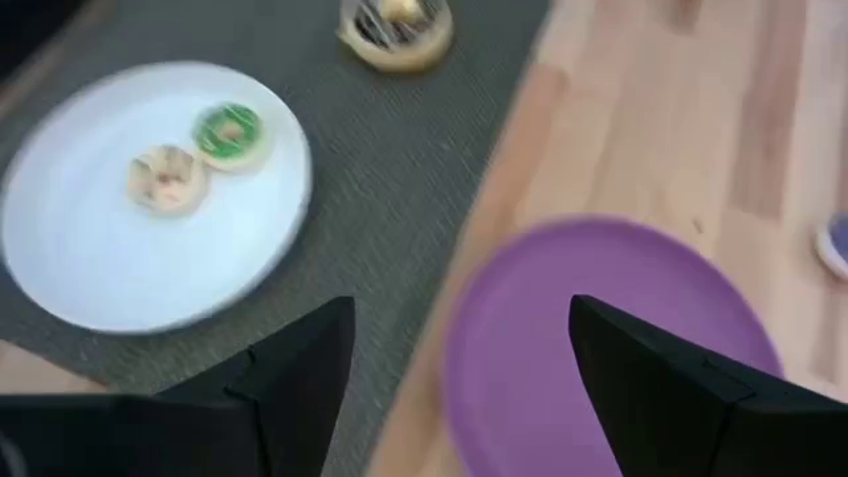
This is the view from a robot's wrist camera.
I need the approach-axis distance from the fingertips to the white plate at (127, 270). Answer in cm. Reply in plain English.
In the gripper's forward direction, the gap from the tips to the white plate at (127, 270) measures 16 cm.
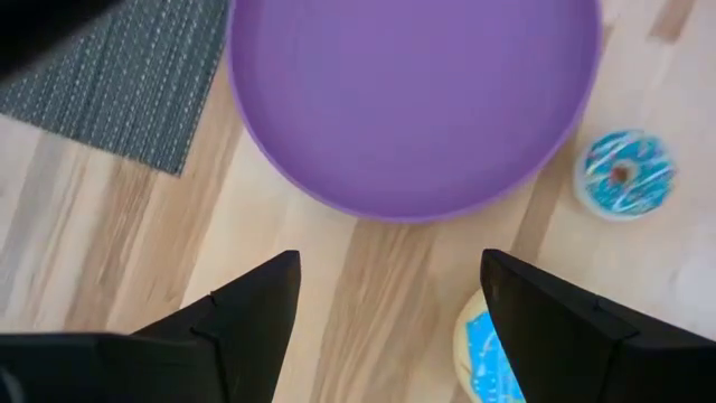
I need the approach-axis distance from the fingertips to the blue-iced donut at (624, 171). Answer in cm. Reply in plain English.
In the gripper's forward direction, the gap from the tips to the blue-iced donut at (624, 171) measures 9 cm.
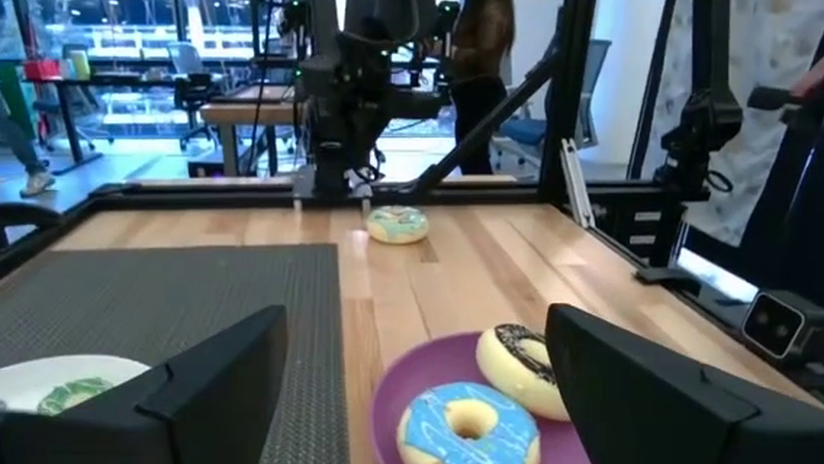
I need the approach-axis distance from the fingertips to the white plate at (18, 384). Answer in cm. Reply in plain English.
In the gripper's forward direction, the gap from the tips to the white plate at (18, 384) measures 17 cm.
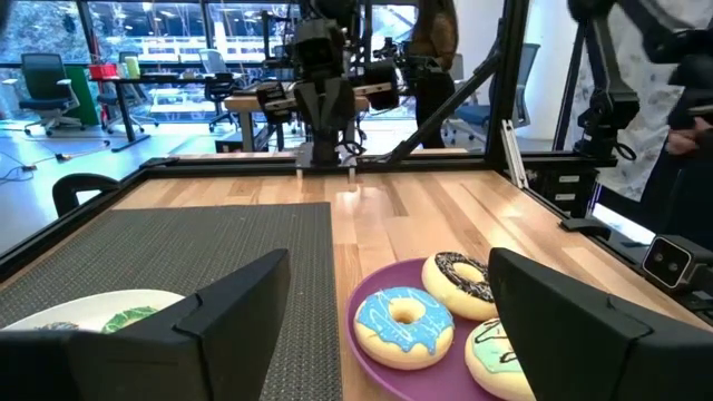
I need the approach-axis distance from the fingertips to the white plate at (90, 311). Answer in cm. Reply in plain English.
In the gripper's forward direction, the gap from the tips to the white plate at (90, 311) measures 18 cm.
